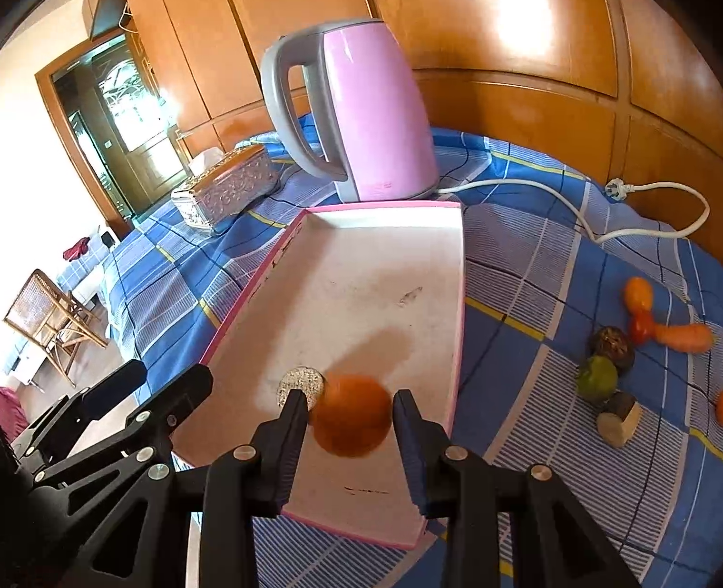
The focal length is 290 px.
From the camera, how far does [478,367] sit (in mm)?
189

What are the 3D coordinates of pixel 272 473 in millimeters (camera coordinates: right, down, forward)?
(-24, 48, 66)

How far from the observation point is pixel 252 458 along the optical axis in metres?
0.068

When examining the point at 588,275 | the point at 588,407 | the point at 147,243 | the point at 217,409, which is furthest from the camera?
the point at 147,243

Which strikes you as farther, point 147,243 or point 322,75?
point 147,243

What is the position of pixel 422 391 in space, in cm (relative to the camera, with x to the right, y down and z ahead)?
(4.1, 6.4, 18.4)

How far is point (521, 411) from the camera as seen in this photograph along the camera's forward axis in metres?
0.161

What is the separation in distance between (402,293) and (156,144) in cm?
423.4

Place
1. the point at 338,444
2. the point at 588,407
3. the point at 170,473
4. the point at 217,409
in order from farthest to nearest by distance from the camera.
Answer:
1. the point at 217,409
2. the point at 588,407
3. the point at 338,444
4. the point at 170,473

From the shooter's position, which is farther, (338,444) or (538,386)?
(538,386)

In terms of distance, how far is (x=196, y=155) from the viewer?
1074 millimetres

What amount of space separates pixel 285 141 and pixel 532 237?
0.275m

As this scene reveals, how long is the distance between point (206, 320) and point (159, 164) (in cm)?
410.2

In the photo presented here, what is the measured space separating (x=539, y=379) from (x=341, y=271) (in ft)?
0.659

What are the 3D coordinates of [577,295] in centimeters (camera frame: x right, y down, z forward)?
(19.7, -0.3, 21.4)

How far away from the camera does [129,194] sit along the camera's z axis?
110.28 inches

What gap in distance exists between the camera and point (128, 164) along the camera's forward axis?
261.9 centimetres

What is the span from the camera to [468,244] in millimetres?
278

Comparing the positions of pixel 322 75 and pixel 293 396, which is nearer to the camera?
pixel 293 396

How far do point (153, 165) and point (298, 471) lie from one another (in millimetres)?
4279

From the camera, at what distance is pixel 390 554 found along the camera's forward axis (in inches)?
4.51

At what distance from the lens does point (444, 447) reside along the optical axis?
0.256 ft
